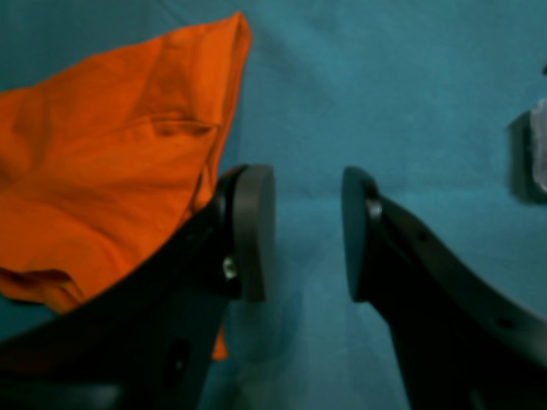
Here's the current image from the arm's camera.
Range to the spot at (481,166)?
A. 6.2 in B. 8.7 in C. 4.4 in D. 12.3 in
A. 6.2 in
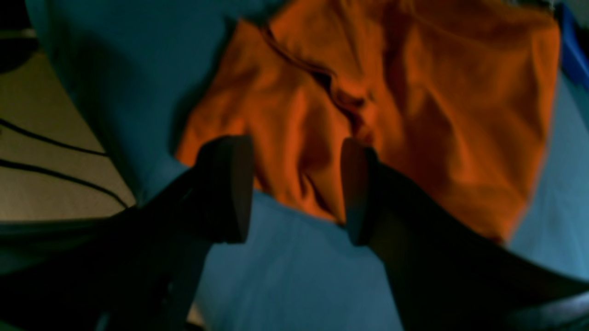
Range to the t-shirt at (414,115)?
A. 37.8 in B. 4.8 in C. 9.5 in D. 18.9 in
C. 9.5 in
